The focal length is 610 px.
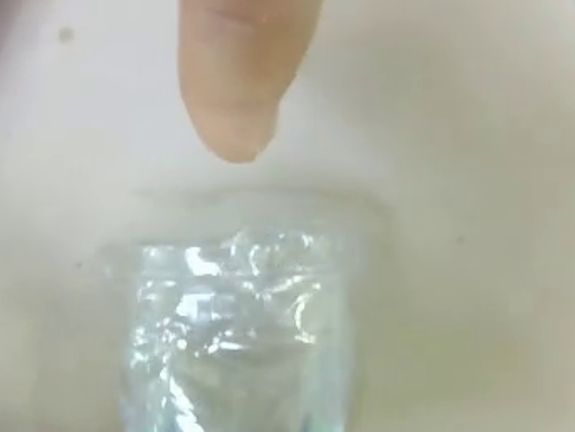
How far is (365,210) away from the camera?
15.7 cm

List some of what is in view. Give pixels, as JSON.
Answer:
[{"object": "crumpled clear bag", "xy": [236, 374]}]

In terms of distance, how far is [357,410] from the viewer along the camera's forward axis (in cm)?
17.1

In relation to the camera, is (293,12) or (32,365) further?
(32,365)

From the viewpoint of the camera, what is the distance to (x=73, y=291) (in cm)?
16.3

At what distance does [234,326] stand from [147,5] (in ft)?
0.27

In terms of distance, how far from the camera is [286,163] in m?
0.15

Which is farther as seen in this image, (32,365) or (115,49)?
(32,365)

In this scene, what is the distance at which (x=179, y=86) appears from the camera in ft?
0.49

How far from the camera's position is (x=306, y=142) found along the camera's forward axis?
153mm

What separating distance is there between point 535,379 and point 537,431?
1.9cm

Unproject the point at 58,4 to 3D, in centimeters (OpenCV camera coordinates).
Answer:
(-5.6, -5.6, 14.4)

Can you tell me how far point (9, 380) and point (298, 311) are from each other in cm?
9.5

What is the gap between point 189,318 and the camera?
0.14m

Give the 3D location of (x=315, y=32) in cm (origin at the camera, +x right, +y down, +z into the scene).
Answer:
(0.7, -4.5, 14.8)

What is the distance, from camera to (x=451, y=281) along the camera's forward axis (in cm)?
16.2

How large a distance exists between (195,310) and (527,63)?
0.342 feet
